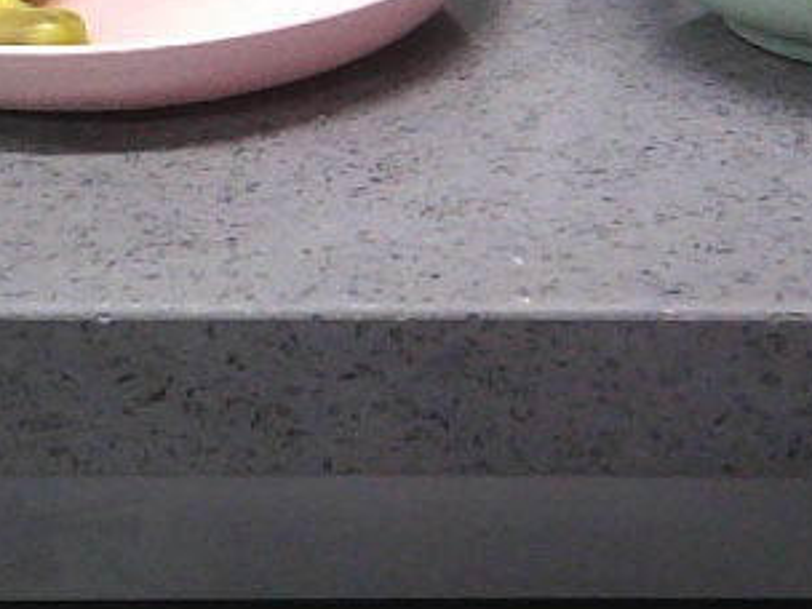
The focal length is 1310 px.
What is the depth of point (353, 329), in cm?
25.3
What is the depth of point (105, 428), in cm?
26.0
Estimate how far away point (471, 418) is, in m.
0.259
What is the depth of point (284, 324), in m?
0.252
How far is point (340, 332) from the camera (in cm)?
25.3
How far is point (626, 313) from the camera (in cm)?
25.3
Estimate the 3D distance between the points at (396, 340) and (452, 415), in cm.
2.0
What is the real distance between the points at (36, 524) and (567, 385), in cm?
13.1
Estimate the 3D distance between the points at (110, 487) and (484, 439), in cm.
9.1
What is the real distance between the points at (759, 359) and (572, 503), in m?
0.066
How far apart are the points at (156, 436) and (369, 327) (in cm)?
5.0
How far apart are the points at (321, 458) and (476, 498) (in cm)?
4.4
